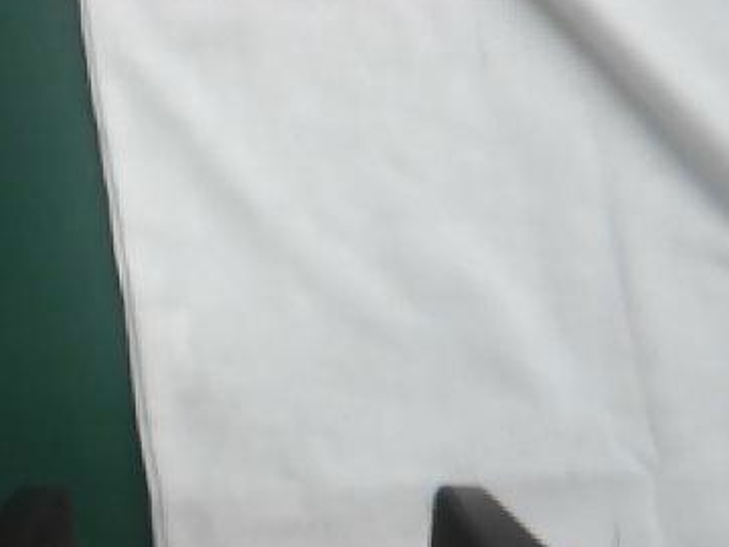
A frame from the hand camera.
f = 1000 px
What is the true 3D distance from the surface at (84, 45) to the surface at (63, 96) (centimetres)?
1.4 centimetres
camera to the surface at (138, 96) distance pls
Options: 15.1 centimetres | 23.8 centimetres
23.8 centimetres
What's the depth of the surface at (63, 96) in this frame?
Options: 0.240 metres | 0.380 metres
0.240 metres
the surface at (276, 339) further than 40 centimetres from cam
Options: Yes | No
No
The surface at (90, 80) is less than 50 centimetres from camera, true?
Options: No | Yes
Yes
